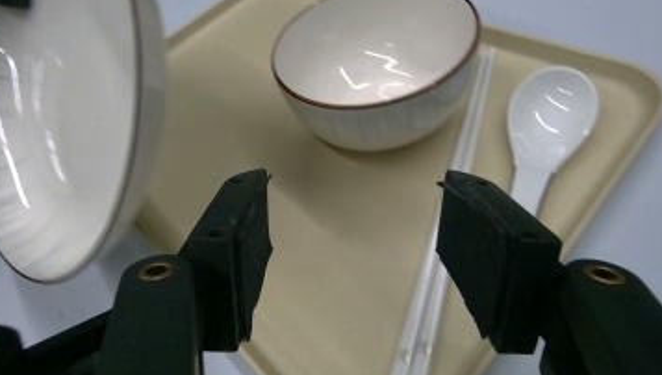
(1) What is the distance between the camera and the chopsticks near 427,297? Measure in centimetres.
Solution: 23.2 cm
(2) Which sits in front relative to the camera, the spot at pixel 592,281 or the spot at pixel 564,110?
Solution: the spot at pixel 592,281
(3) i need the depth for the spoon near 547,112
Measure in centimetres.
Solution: 26.8 cm
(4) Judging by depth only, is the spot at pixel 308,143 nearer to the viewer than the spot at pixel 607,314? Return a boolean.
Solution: false
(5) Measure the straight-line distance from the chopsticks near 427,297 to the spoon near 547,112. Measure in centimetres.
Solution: 14.7 cm
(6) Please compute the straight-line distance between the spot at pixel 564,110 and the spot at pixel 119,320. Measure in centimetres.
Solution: 28.5 cm
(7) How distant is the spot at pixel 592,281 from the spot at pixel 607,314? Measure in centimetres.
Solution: 0.8 cm
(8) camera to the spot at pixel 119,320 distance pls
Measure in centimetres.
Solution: 5.9 cm
